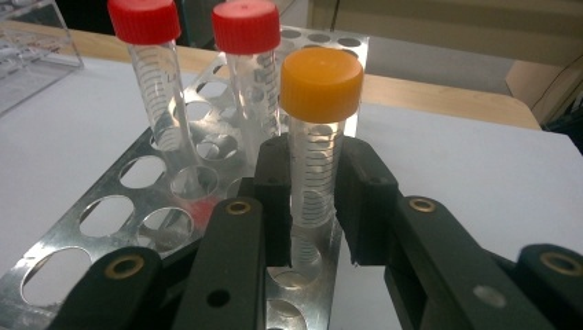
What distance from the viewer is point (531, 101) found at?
144.0 cm

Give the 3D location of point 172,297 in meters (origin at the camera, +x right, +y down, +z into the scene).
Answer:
(-0.025, 0.028, 0.062)

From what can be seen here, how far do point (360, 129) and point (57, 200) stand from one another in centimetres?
24.2

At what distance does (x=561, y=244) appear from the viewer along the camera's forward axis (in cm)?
19.8

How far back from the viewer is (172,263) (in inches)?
2.59

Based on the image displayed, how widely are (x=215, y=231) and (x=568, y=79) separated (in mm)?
1672

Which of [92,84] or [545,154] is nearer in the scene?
[545,154]

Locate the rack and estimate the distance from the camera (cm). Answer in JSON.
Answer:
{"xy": [103, 227], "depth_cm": 18.8}

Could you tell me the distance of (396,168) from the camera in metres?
0.24

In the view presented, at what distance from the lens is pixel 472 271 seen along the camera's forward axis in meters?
0.05

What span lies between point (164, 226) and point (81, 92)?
26.3cm

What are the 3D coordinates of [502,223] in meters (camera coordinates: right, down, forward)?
(0.149, 0.041, 0.208)

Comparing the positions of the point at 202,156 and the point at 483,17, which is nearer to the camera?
the point at 202,156

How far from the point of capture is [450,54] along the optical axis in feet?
6.75

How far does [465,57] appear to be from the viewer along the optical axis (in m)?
2.03

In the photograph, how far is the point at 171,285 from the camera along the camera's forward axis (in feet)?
0.21

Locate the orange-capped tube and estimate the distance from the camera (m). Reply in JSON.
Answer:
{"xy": [319, 90], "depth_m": 0.062}

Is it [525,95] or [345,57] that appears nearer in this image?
[345,57]

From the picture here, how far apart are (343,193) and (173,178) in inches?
2.90
